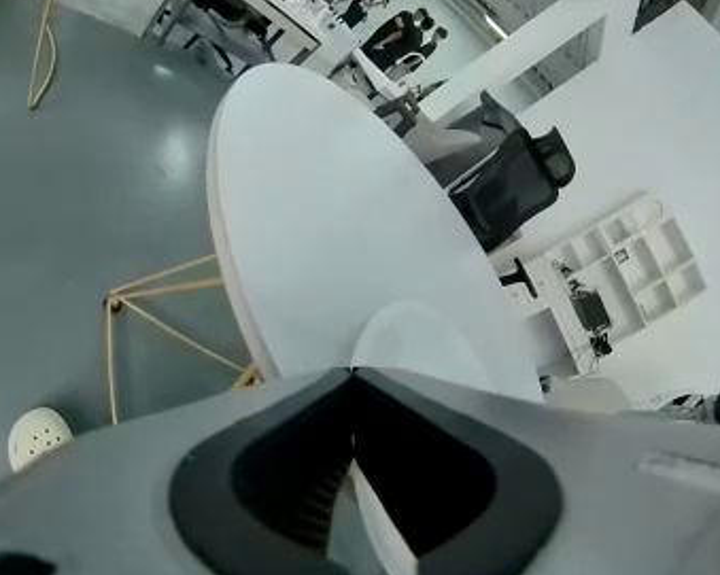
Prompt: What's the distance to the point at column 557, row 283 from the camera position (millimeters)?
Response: 2611 millimeters

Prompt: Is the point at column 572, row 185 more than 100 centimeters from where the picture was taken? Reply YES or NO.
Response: YES

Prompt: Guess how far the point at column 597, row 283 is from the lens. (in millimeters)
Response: 2582 millimeters

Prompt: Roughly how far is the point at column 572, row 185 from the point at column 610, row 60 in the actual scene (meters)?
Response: 1.445 meters

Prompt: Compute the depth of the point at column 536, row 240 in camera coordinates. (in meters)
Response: 2.858 meters

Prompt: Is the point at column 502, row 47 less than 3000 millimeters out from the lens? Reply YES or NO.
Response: YES

